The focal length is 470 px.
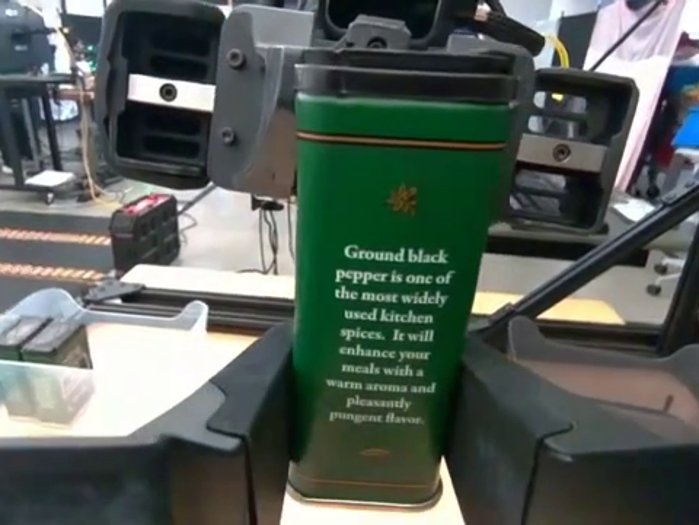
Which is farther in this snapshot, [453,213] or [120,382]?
[120,382]

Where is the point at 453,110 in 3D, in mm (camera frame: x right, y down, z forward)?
(13, -19, 61)

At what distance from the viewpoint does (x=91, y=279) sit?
2.513 meters

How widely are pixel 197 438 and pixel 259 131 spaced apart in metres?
0.108

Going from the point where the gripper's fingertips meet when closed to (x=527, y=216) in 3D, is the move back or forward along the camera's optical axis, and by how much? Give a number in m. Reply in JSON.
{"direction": "forward", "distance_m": 0.066}

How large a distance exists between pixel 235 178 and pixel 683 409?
0.529m

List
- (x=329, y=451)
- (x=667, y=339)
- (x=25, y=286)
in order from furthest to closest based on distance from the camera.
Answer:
(x=25, y=286) → (x=667, y=339) → (x=329, y=451)

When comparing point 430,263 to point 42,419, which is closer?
point 430,263

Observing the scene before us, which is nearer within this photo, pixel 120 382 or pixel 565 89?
pixel 565 89

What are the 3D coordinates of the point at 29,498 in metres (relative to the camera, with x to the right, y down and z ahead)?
(-0.024, 0.017, 0.033)

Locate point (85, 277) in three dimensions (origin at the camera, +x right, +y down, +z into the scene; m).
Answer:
(-1.480, 0.085, 2.527)

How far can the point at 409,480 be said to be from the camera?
0.085 meters

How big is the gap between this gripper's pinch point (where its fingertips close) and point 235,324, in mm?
505

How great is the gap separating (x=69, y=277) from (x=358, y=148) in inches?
114.61

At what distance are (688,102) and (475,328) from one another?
4.169 metres

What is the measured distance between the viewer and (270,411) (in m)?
0.068

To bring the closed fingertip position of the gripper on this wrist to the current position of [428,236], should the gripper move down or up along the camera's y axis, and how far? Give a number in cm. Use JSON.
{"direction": "up", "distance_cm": 2.4}

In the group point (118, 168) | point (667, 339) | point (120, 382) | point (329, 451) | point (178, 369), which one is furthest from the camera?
point (667, 339)

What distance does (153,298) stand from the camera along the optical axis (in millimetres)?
617

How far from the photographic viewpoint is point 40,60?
3589 mm

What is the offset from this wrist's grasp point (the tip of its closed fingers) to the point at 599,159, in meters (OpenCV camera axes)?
(0.086, -0.057, 0.064)

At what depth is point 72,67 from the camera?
3.587 metres

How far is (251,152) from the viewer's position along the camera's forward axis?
14.8 centimetres

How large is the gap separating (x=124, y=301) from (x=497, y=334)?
0.478 meters

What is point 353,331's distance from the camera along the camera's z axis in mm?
73

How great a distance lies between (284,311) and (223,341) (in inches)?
3.61

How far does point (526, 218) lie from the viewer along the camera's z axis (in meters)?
0.175
